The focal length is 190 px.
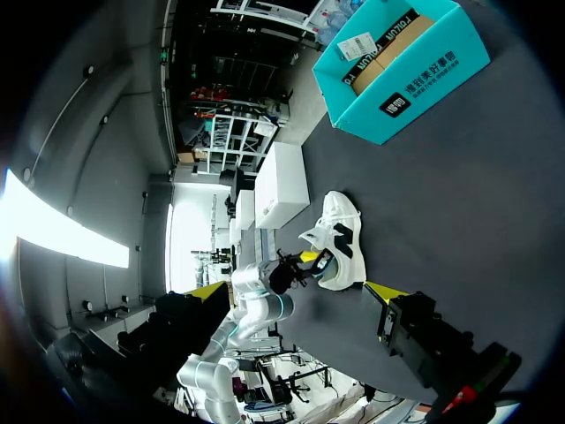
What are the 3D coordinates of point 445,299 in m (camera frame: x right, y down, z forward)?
(0.289, 0.160, 0.245)

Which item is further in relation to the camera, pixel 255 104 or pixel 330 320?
pixel 255 104

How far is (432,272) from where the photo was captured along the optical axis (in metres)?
0.286

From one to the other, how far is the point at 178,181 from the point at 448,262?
226.94 inches

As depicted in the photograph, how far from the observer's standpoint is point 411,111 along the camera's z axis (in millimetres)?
295

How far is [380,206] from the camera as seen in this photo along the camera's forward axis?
42.9cm

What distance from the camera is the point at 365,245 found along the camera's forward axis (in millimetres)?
472

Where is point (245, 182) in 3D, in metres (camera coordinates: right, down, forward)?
(-1.056, -0.737, 3.768)

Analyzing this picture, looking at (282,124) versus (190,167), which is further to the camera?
(190,167)

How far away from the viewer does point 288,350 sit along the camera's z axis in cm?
176.8

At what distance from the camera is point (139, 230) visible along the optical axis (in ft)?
12.054

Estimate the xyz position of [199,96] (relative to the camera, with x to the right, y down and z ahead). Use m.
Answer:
(-1.740, -2.166, 2.476)

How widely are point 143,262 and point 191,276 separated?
1.454m

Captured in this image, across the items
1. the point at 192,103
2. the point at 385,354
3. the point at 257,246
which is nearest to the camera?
the point at 385,354

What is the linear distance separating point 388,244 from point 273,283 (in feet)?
1.017

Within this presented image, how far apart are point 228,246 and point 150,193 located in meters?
2.899

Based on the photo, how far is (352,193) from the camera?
1.736ft

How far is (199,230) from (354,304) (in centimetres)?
494.0

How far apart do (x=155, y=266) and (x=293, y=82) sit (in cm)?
548.6

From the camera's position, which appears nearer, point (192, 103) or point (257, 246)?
point (257, 246)

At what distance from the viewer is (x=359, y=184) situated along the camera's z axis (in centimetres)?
50.1

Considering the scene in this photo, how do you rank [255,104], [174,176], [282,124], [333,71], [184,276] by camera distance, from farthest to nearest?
[174,176] → [184,276] → [282,124] → [255,104] → [333,71]

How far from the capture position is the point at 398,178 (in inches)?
14.89
